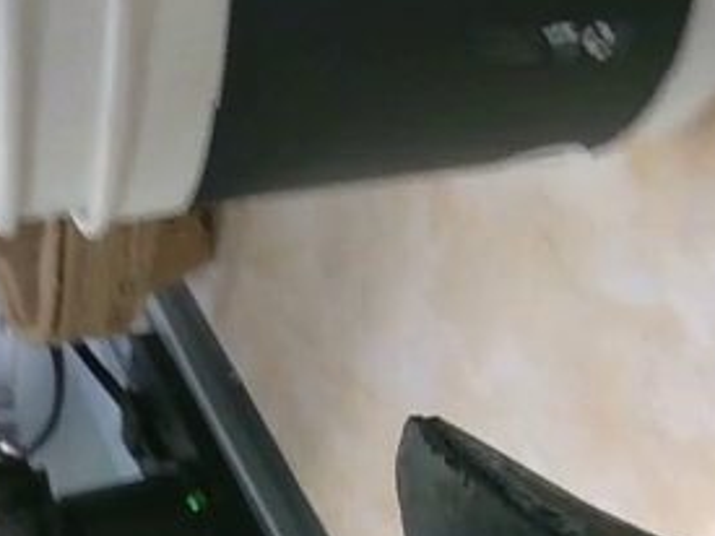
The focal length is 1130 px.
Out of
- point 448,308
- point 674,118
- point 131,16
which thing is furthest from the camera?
point 448,308

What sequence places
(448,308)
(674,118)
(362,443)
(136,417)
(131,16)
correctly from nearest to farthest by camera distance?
(131,16) → (674,118) → (448,308) → (362,443) → (136,417)

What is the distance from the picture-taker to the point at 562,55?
191 mm

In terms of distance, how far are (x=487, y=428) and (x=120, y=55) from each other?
0.182m

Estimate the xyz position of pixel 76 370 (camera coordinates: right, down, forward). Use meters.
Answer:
(-0.169, 0.062, 0.658)

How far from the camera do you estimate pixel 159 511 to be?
45.4 centimetres

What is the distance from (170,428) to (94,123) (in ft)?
1.162

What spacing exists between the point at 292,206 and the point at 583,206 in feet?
0.471

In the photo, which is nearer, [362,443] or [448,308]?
[448,308]

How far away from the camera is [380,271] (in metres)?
0.342

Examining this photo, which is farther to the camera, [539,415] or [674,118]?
[539,415]

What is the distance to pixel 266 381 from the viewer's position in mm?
426

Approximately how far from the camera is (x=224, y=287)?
45.0 centimetres

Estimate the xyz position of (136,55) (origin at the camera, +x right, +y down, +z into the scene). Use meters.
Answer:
(-0.031, -0.030, 0.155)

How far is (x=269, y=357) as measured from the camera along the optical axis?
0.420 metres

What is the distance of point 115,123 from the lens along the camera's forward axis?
6.27 inches

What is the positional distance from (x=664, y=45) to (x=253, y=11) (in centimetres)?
7.5

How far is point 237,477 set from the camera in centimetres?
45.2

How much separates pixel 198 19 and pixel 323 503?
27.0cm

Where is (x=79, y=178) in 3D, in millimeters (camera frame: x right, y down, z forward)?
(-42, -14, 167)

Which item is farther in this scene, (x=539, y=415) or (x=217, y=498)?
(x=217, y=498)

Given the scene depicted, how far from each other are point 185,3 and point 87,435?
532 mm

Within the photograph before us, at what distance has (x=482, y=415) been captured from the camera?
310mm
